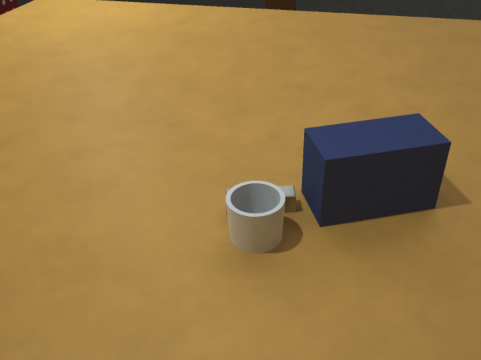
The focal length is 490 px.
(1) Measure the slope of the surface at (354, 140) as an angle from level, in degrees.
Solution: Around 0 deg.
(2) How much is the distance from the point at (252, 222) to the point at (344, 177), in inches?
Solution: Around 3.7 inches.
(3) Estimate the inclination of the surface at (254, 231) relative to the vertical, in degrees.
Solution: Around 3 deg.
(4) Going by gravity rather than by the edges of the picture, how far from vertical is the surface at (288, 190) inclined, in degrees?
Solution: Around 90 deg.
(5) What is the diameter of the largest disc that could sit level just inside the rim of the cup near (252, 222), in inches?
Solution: Around 1.8 inches.
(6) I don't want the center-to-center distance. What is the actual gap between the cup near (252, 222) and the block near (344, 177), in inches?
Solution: Around 1.4 inches.
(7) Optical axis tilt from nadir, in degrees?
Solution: Around 55 deg.
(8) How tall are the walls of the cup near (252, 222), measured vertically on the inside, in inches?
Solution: Around 1.4 inches.
